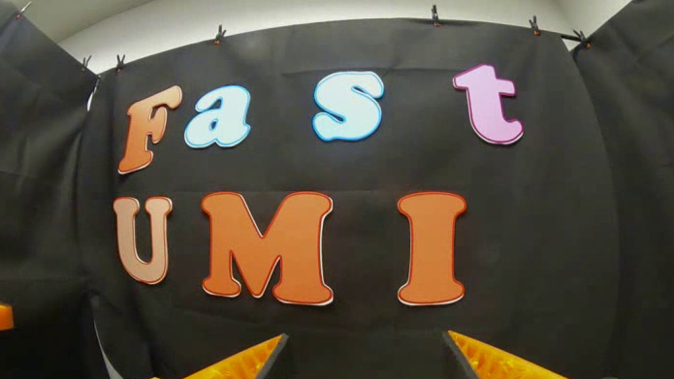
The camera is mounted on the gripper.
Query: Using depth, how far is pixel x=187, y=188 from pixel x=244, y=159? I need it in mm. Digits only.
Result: 193
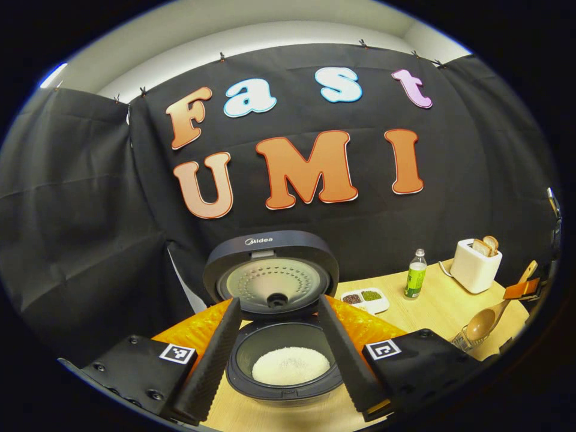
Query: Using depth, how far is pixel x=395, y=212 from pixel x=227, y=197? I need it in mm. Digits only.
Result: 705
